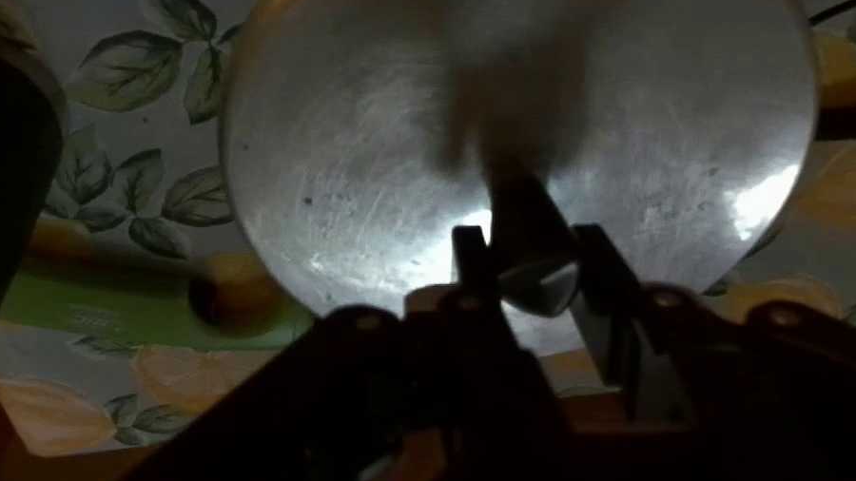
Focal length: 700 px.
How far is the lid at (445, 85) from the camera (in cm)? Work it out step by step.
Real size ≈ 13.7 cm
Edge pixels: (224, 103), (813, 56)
Apparent size = √((813 − 224)² + (103 − 56)²) = 591 px
Distance = focal length × real size / apparent size = 700 × 13.7 / 591 = 16.2 cm
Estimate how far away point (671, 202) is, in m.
0.18
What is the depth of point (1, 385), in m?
0.39
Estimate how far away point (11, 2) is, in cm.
27.0
